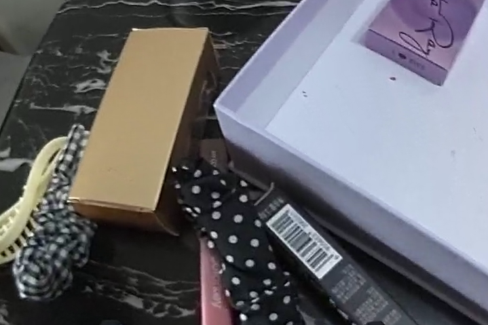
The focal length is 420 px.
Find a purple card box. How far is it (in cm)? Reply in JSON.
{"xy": [427, 23], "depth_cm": 20.3}
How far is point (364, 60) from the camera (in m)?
0.217
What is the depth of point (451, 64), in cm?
19.3
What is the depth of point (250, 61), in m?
0.160
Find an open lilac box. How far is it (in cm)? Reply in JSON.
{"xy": [455, 159], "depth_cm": 19.3}
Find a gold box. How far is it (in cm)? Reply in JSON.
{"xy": [143, 131], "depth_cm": 17.9}
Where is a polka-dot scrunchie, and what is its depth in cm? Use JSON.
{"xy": [252, 275], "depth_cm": 16.3}
